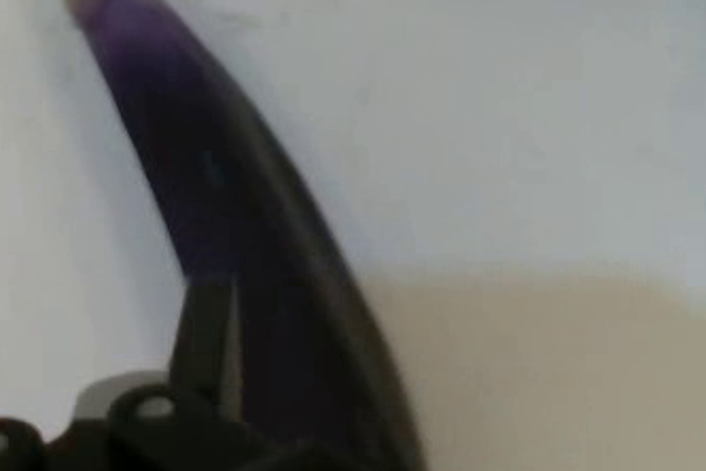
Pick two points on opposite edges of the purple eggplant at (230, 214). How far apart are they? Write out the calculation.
Real span ≈ 4.0 cm
Endpoints: (172, 240), (303, 183)
Apparent span = √((303 − 172)² + (240 − 183)²) = 143 px
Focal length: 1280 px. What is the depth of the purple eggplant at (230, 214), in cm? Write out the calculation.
Depth = focal length × real span / apparent span = 1280 × 4.0 / 143 = 35.8 cm
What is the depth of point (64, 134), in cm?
39.3
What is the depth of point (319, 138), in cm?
36.7
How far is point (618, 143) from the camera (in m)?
0.340
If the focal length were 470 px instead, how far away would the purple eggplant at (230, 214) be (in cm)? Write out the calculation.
Depth = focal length × real span / apparent span = 470 × 4.0 / 143 = 13.1 cm
